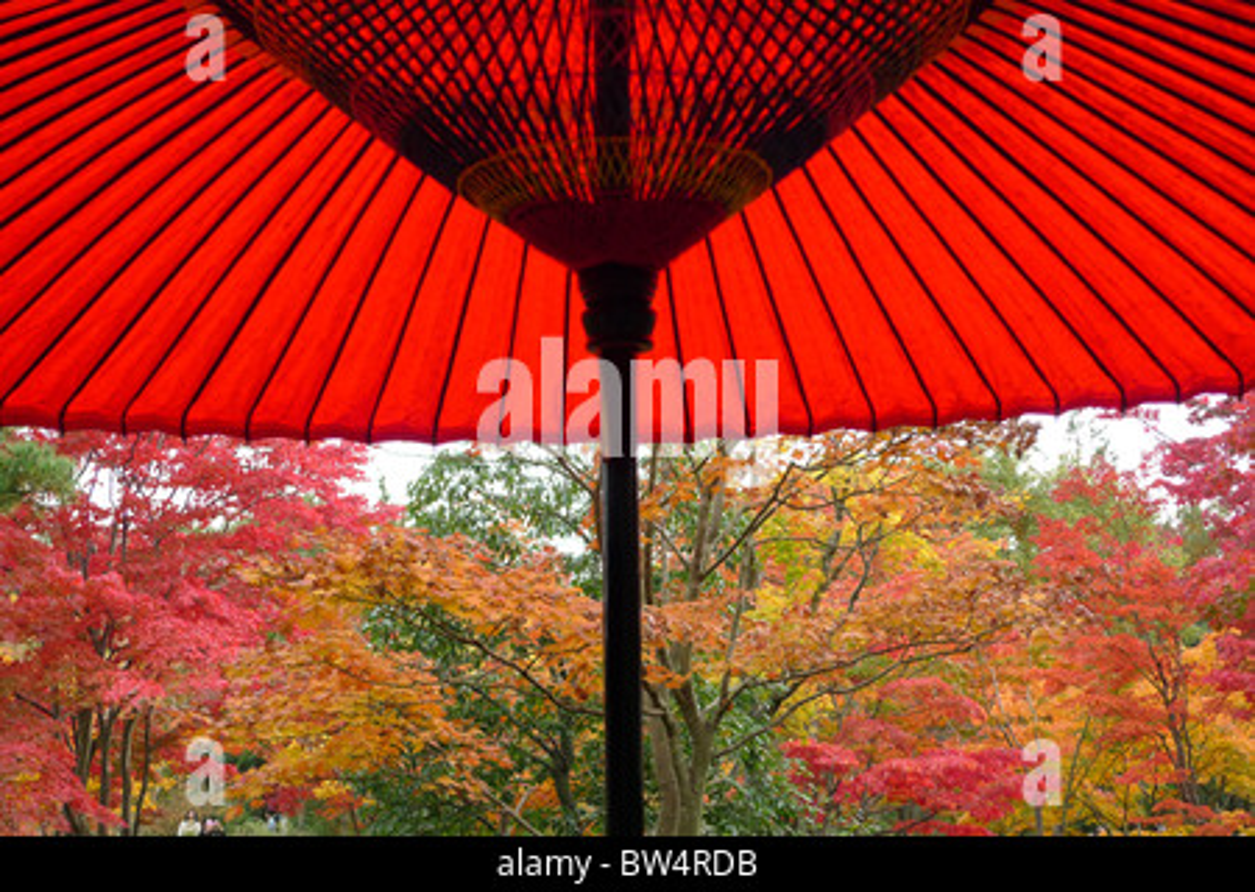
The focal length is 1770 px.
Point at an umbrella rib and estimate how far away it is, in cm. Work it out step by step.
Location: (146, 305)
Edge pixels: (59, 427), (260, 132)
Size in pixels = √((260 - 59)² + (427 - 132)²) = 357 px
True size ≈ 47.2 cm
Distance from the camera = focal length · true size / size in pixels = 1770 · 47.2 / 357 = 234.0 cm
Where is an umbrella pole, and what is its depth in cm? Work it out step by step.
Location: (620, 528)
Edge pixels: (614, 266), (626, 834)
Size in pixels = √((626 - 614)² + (834 - 266)²) = 568 px
True size ≈ 68.9 cm
Distance from the camera = focal length · true size / size in pixels = 1770 · 68.9 / 568 = 214.7 cm
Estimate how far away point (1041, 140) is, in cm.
230.1
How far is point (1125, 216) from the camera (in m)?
2.319
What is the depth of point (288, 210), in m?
2.363
